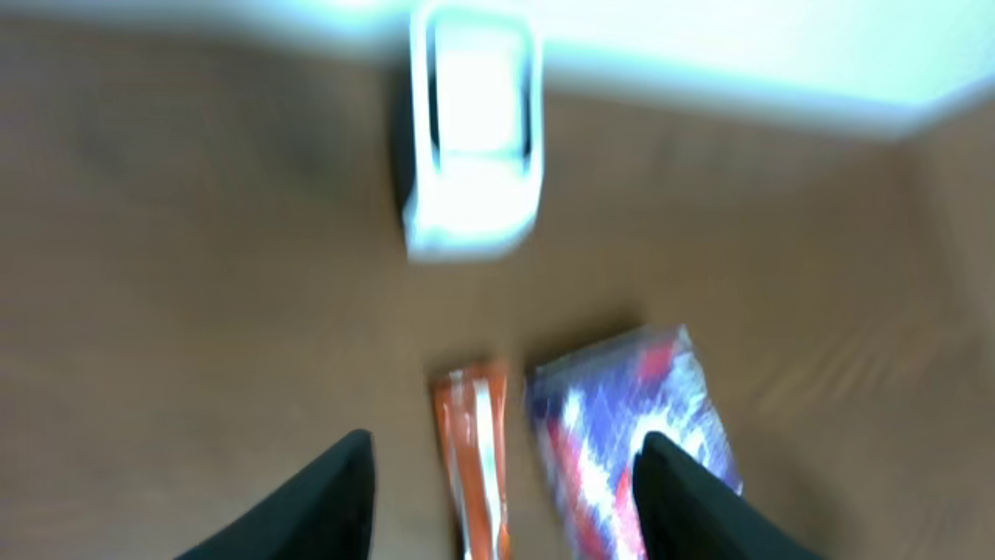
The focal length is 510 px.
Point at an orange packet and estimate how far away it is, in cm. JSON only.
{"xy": [468, 391], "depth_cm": 34.5}
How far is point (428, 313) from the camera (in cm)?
36.3
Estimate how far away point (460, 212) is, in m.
0.323
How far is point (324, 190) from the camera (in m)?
0.352
